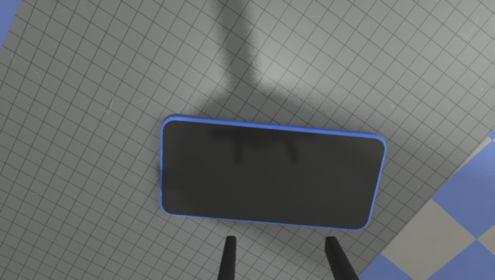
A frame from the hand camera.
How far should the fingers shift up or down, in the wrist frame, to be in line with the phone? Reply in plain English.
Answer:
1.2 centimetres up in the wrist view.
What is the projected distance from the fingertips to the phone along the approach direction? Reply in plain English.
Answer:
About 6.4 centimetres, forward only.
